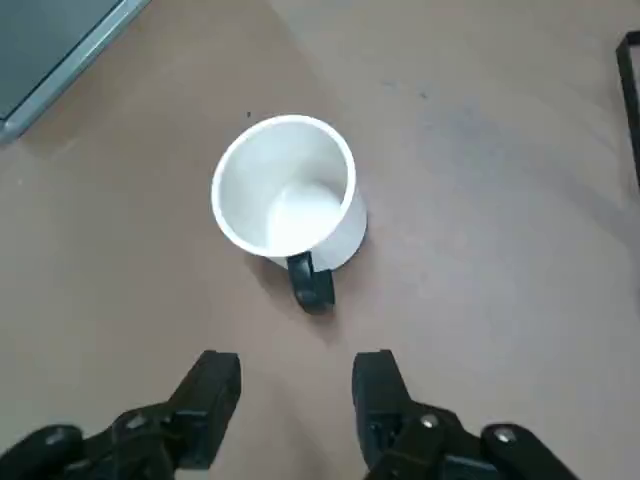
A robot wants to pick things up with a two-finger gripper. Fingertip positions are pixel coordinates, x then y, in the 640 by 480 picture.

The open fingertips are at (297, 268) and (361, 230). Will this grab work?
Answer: No

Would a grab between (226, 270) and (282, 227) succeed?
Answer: Yes

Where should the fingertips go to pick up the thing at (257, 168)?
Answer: [[249, 270], [279, 239]]

